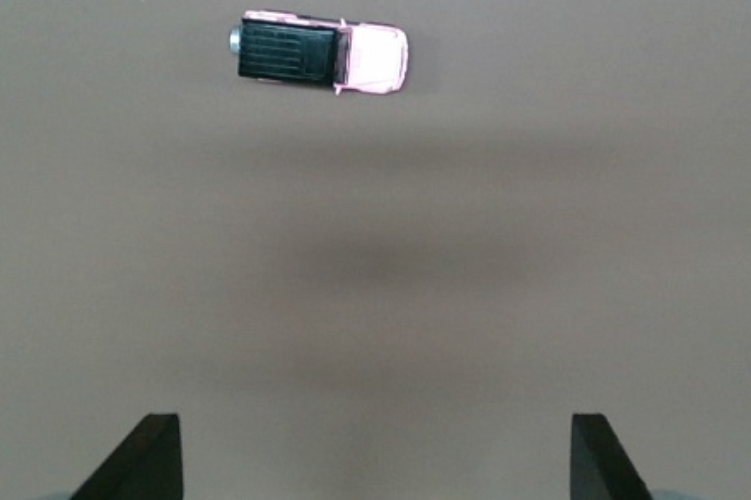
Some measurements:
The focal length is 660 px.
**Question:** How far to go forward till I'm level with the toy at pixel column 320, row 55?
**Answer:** 13.3 in

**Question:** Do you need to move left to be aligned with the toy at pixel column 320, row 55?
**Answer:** Yep

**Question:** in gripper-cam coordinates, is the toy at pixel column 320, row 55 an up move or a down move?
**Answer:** Up

